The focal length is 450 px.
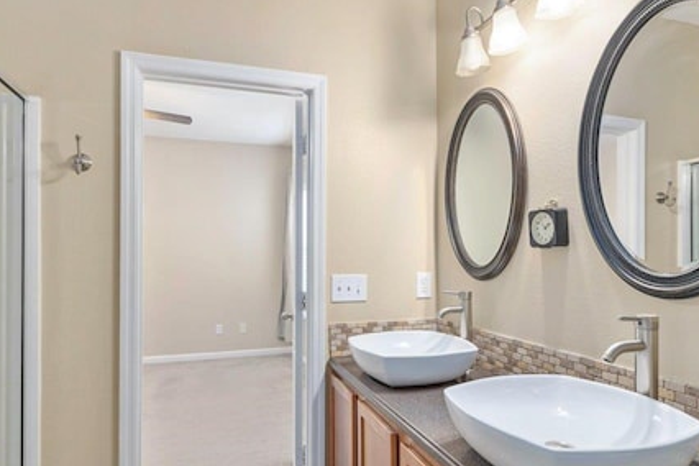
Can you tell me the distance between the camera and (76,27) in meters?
1.79

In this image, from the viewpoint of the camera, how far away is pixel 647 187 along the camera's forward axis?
1.19m

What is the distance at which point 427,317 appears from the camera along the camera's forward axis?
2183 mm

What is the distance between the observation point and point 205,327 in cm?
536

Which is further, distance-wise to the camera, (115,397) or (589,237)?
(115,397)

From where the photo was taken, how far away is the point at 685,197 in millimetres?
1086

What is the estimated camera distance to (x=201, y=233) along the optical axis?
539 centimetres

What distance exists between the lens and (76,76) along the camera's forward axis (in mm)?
1770

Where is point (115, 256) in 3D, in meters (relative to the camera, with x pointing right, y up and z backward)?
(-0.92, -0.10, -1.76)

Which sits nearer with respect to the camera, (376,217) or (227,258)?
(376,217)

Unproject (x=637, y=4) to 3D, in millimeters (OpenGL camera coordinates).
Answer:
(756, 595, -1227)

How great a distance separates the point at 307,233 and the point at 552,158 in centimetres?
104

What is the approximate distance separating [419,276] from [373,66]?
1.02 meters

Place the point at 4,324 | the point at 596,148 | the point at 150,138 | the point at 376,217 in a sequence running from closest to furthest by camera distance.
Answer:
the point at 596,148 → the point at 4,324 → the point at 376,217 → the point at 150,138

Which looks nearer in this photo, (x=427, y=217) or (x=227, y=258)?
(x=427, y=217)

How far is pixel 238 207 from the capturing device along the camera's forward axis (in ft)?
18.3

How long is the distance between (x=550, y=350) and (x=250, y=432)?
2474 mm

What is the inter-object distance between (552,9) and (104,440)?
2166 millimetres

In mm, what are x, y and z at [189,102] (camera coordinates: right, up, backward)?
(-1464, 1176, -4192)

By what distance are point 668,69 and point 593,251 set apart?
1.65 ft

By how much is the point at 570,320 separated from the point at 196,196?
479 cm

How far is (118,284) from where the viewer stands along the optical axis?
69.1 inches

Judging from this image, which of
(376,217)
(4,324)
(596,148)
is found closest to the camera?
(596,148)
